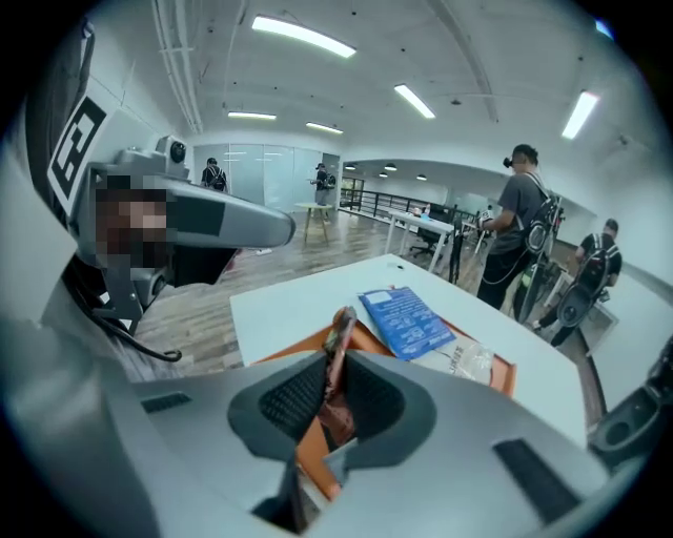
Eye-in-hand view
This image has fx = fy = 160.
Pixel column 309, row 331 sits two hundred seventy-four millimetres from the camera.
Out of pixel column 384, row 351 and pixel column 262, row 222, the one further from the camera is pixel column 384, row 351.
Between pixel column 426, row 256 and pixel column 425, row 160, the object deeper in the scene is pixel column 425, row 160.
